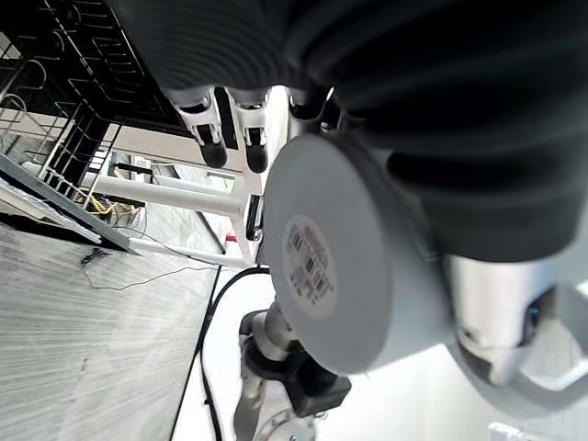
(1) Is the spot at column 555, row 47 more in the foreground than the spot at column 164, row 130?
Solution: Yep
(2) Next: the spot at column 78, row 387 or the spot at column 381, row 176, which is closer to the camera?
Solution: spot at column 381, row 176
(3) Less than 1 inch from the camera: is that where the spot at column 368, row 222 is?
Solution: Nope
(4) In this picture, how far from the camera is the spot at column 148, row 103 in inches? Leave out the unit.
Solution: 21.0
